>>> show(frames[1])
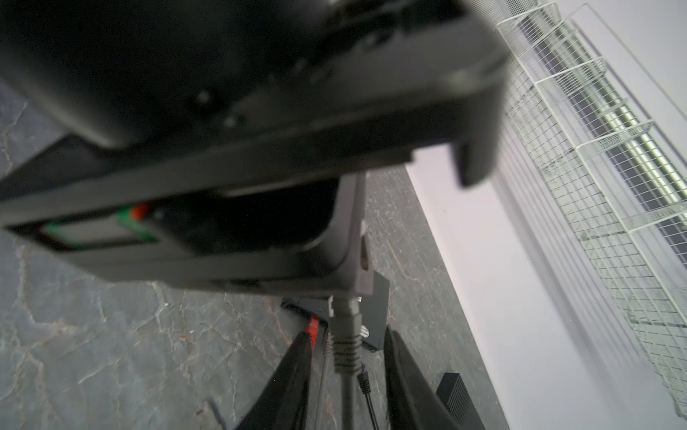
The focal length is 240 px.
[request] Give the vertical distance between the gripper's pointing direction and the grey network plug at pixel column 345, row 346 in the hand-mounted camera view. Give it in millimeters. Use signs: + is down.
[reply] 9
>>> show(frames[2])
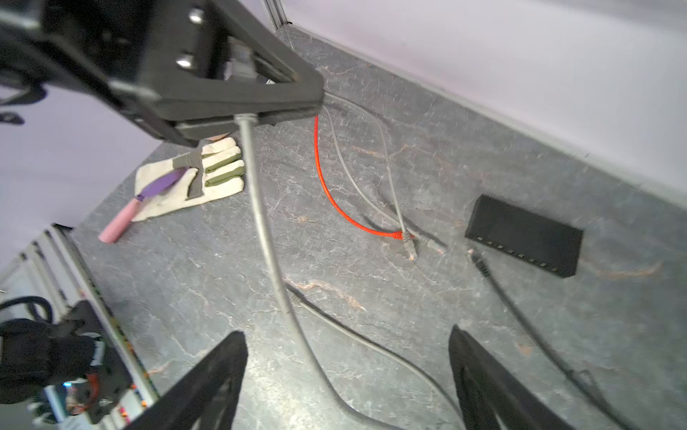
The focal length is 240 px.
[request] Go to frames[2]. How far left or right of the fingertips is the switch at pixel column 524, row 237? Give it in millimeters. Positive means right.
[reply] 261
